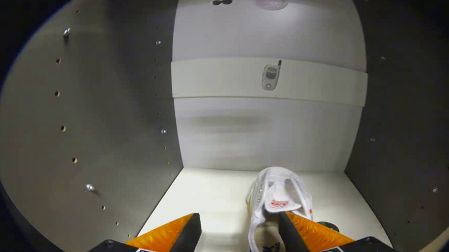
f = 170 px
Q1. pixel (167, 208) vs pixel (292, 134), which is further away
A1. Pixel (292, 134)

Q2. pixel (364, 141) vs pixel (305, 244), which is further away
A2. Pixel (364, 141)

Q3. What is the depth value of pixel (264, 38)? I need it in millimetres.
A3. 238 millimetres

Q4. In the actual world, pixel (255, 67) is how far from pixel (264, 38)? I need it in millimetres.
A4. 62 millimetres

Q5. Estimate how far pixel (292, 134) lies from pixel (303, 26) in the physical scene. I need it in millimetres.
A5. 223 millimetres

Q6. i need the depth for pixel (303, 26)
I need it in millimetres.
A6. 217 millimetres

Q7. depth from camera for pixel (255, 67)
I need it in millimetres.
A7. 256 millimetres

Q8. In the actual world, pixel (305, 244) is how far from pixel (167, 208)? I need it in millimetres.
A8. 216 millimetres

